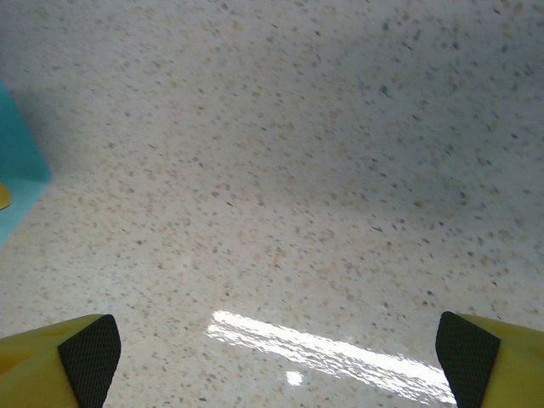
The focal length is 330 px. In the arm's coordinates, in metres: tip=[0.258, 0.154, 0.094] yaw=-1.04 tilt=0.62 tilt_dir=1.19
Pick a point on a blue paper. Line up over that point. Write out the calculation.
Blue paper: at (25, 173)
Where the gripper would land: (345, 276)
Offset right in the image ≈ -0.251 m
Offset up in the image ≈ 0.068 m
Image right, in the arm's axes = (cos(yaw), sin(yaw)) = (cos(-1.04), sin(-1.04)) = (0.506, -0.862)
Image up, in the arm's axes = (-sin(yaw), cos(yaw)) = (0.862, 0.506)
Move = offset right * image right + offset up * image up = -0.251 * (0.506, -0.862) + 0.068 * (0.862, 0.506) = (-0.068, 0.251) m
Goal = tip + move = (0.258, 0.154) + (-0.068, 0.251) = (0.190, 0.405) m
Length of the move = sqrt((-0.068)^2 + 0.251^2) = 0.260 m
Lined up already (within 0.02 m)? 0.260 >= 0.02, so no
